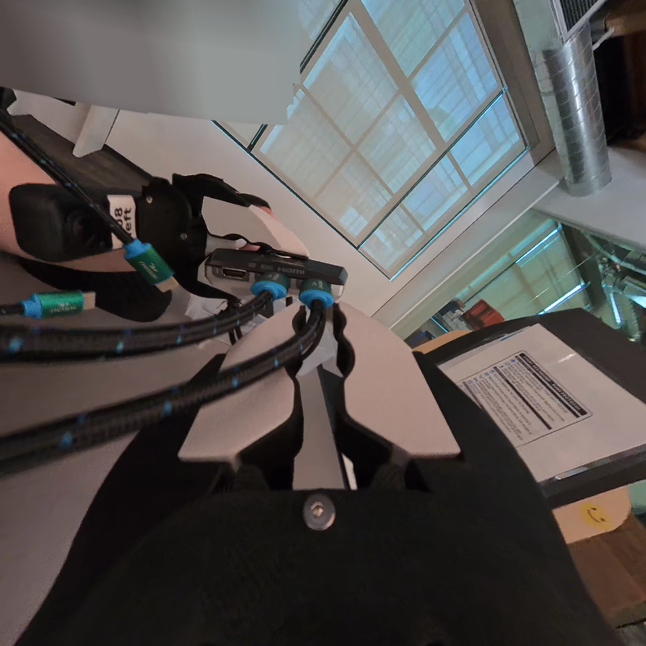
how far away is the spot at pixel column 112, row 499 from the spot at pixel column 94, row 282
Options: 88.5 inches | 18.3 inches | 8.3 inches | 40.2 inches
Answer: 18.3 inches
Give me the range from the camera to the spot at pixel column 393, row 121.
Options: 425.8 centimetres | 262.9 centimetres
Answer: 262.9 centimetres
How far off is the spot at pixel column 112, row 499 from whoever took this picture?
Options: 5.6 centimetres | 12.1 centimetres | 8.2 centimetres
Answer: 5.6 centimetres
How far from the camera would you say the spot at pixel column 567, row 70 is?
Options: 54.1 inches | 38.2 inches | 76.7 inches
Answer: 76.7 inches
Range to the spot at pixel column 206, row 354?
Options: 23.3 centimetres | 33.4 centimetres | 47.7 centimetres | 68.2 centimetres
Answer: 47.7 centimetres
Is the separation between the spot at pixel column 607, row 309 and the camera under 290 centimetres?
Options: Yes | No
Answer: No
